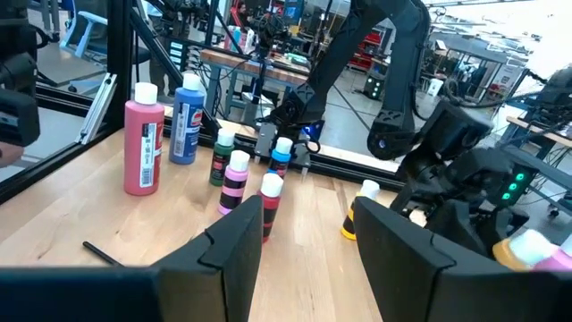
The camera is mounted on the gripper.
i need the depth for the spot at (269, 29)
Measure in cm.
174.6 centimetres

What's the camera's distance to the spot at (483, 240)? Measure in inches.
13.5 inches

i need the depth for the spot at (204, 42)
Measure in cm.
191.1 centimetres

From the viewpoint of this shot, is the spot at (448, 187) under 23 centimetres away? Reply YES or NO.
NO

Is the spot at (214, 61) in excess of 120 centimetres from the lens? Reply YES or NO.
YES

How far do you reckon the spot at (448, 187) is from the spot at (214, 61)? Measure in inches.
65.8 inches

